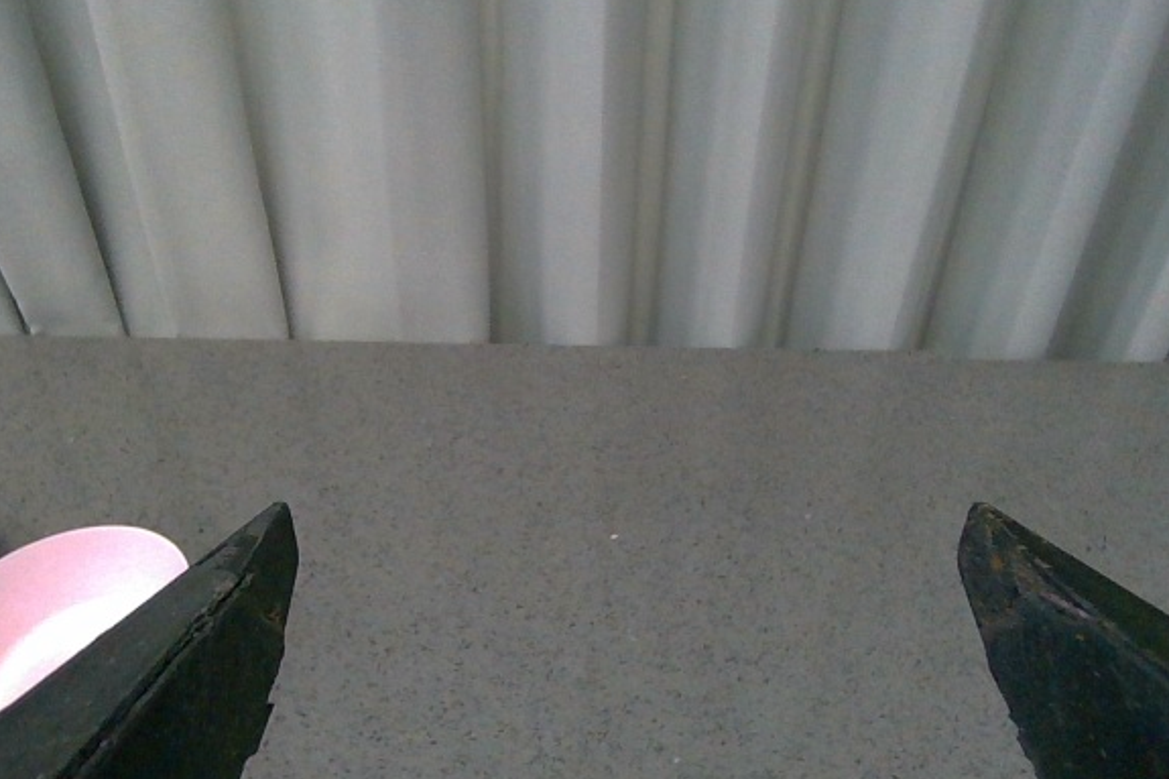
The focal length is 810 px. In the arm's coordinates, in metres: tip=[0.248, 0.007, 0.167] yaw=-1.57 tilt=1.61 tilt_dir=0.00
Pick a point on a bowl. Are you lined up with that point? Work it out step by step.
Bowl: at (49, 596)
Spot straight below the gripper: below the picture
Error right in the picture ~ -0.278 m
Error up in the picture ~ 0.237 m
Picture right, in the arm's axes = (cos(yaw), sin(yaw)) = (cos(-1.57), sin(-1.57)) = (0.001, -1.000)
Picture up, in the arm's axes = (-sin(yaw), cos(yaw)) = (1.000, 0.001)
Move = error right * picture right + error up * picture up = -0.278 * (0.001, -1.000) + 0.237 * (1.000, 0.001) = (0.237, 0.278) m
Target = tip + move = (0.248, 0.007) + (0.237, 0.278) = (0.485, 0.285) m
Distance to move = sqrt(0.237**2 + 0.278**2) = 0.365 m
Lined up (within 0.02 m)? 0.365 >= 0.02, so no
